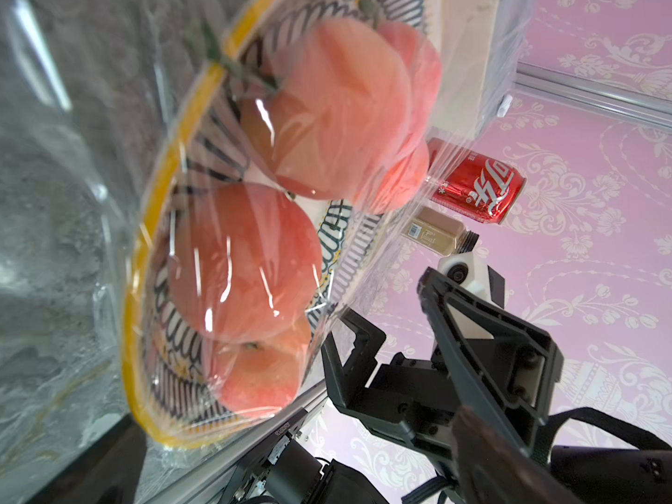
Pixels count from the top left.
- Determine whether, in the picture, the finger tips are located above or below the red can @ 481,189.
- Below.
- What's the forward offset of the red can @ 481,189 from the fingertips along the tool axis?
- About 267 mm.
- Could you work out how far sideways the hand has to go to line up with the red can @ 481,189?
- Right by 197 mm.
